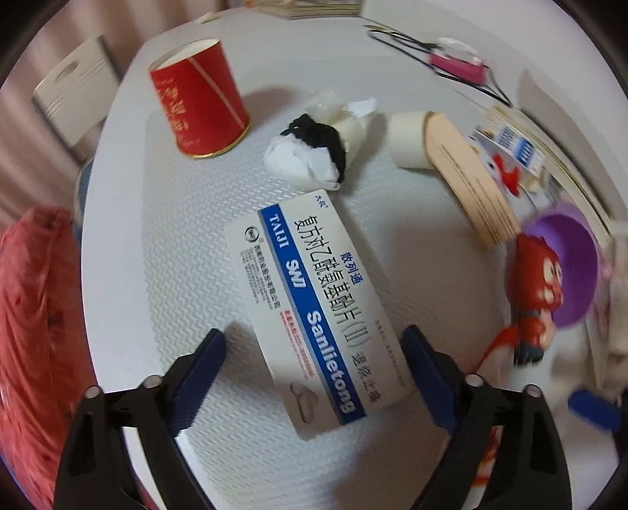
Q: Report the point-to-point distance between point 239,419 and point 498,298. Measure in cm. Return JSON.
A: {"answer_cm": 17.6}
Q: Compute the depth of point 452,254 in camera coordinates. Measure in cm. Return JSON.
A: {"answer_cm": 13.6}
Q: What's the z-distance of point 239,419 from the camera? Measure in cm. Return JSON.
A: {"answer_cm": 10.7}
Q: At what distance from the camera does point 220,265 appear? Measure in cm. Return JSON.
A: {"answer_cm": 13.4}
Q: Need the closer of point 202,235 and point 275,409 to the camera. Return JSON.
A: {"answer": "point 275,409"}
